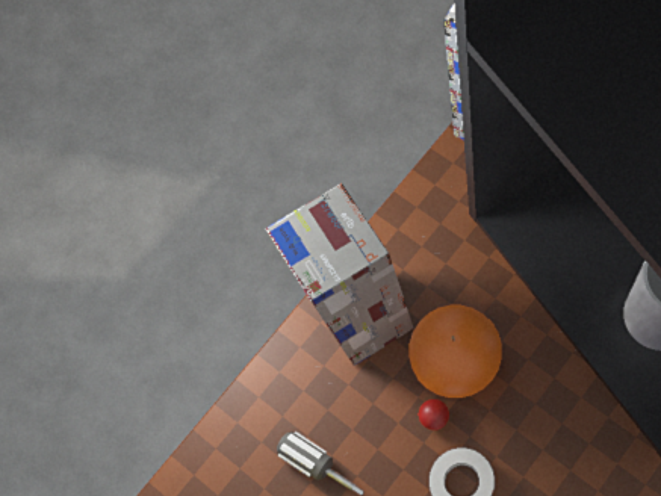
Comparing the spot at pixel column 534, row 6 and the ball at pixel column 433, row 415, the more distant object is the ball at pixel column 433, row 415.
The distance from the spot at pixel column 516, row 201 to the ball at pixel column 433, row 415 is 22.8 cm.
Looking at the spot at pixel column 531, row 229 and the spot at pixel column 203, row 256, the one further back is the spot at pixel column 203, row 256.
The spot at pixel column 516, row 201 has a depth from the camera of 84.6 cm.
